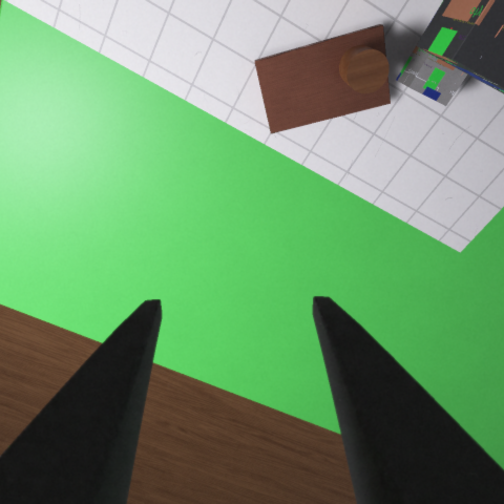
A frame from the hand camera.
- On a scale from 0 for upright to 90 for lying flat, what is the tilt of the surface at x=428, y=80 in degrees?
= 90
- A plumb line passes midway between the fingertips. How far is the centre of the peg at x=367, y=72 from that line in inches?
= 4
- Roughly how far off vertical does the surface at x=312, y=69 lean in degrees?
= 90
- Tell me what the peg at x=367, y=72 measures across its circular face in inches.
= 1
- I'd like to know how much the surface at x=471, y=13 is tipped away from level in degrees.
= 78
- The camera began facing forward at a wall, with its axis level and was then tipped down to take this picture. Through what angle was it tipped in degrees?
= 60
